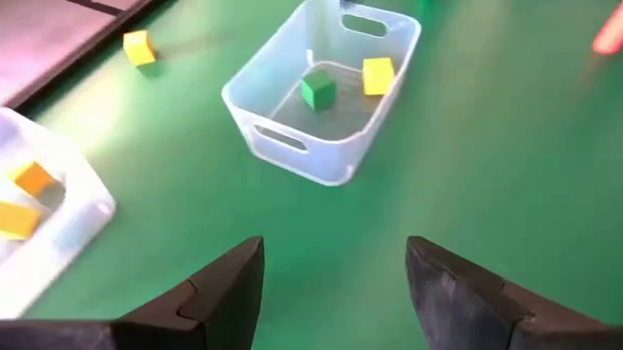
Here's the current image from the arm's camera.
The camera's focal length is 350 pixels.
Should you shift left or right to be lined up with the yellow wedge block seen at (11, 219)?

left

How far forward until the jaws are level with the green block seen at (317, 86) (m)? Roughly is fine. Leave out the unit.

0.30

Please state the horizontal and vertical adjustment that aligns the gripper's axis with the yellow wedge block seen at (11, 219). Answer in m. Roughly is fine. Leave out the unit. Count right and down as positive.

(-0.31, 0.08)

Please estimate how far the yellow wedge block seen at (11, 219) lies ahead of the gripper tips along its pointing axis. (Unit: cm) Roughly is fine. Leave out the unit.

21

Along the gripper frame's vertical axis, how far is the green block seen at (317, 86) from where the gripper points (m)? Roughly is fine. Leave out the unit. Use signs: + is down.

-0.04

